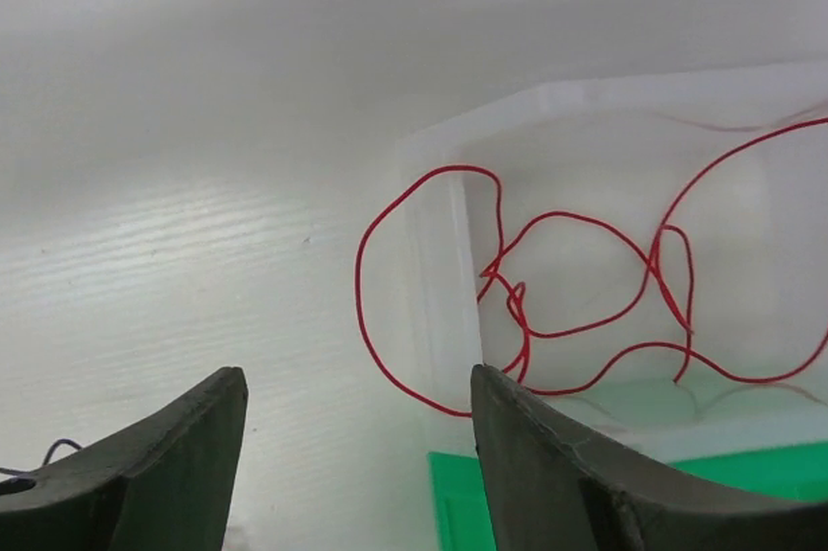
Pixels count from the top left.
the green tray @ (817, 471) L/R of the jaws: Right.
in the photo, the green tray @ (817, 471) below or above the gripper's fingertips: Below.
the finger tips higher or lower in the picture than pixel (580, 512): Higher.
